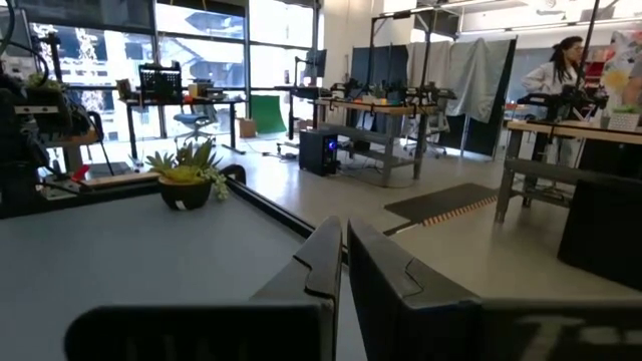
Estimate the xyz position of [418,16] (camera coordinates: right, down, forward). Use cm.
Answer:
(116.6, -188.7, 376.9)

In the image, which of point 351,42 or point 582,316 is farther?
point 351,42

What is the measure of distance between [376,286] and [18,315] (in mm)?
397

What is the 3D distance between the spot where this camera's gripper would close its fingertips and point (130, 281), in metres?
0.357

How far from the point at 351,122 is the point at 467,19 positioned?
2.259m

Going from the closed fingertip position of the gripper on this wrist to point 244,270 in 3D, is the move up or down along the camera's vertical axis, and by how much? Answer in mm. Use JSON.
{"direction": "down", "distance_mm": 94}

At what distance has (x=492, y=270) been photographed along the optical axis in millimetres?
1886

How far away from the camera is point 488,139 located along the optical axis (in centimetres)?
425.9

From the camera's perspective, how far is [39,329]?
0.973ft

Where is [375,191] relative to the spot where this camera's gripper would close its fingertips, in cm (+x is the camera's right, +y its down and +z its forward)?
(52.7, 9.2, 296.2)

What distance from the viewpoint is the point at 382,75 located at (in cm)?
392.5

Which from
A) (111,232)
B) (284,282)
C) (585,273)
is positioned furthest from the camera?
(585,273)

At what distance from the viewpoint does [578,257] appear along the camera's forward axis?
6.119 feet

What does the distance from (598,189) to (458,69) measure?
8.849ft

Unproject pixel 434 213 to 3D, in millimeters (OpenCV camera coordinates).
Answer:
(934, 272, 2618)

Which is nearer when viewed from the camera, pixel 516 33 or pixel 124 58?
pixel 124 58

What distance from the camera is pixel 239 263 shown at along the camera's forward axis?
0.416 meters

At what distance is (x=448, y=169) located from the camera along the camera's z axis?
3.802 meters

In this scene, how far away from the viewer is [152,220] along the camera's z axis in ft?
1.700

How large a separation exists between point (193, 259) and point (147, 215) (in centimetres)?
17.0

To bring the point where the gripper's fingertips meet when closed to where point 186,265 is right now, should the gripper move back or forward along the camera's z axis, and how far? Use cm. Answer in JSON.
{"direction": "forward", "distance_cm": 29.6}

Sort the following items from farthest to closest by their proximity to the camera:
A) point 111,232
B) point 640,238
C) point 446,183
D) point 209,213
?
1. point 446,183
2. point 640,238
3. point 209,213
4. point 111,232

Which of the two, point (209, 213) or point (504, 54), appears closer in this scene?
point (209, 213)

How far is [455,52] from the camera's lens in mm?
4034

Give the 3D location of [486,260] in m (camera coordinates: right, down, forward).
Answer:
(1.023, 0.494, 1.981)

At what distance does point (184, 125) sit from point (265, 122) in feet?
3.457

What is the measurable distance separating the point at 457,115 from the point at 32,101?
463.6 centimetres
